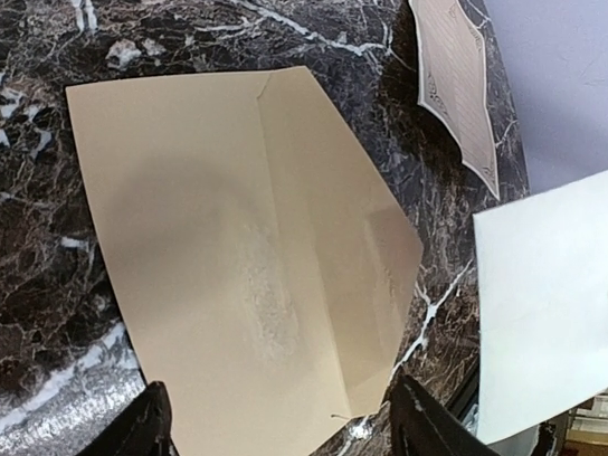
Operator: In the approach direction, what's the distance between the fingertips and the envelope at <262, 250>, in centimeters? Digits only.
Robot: 9
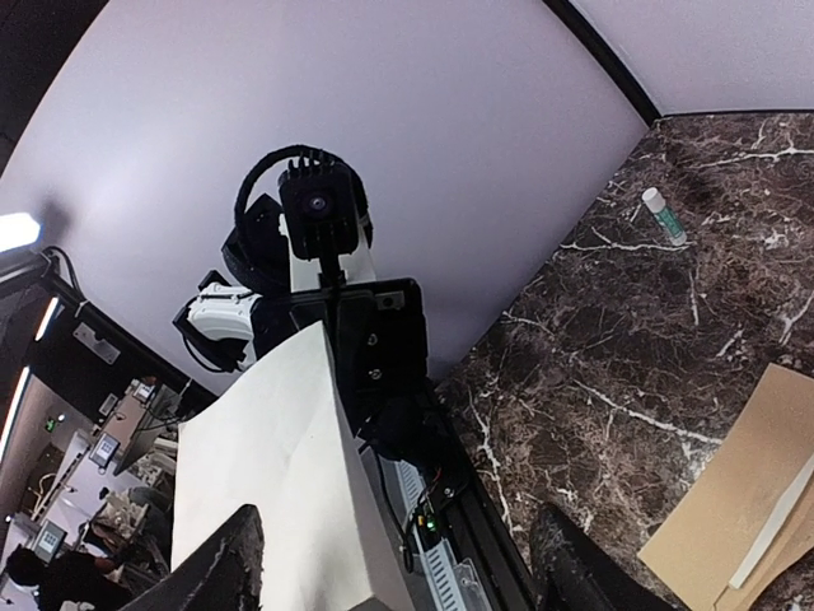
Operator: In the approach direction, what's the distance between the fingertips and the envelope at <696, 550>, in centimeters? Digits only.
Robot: 9
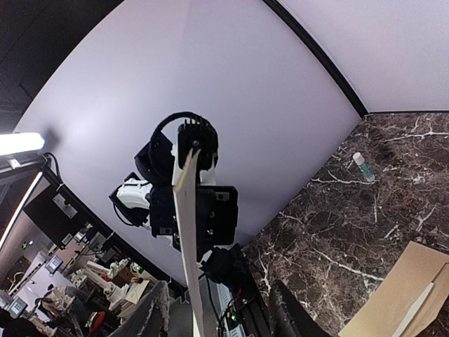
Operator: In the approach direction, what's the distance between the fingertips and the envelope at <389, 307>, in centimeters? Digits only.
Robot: 10
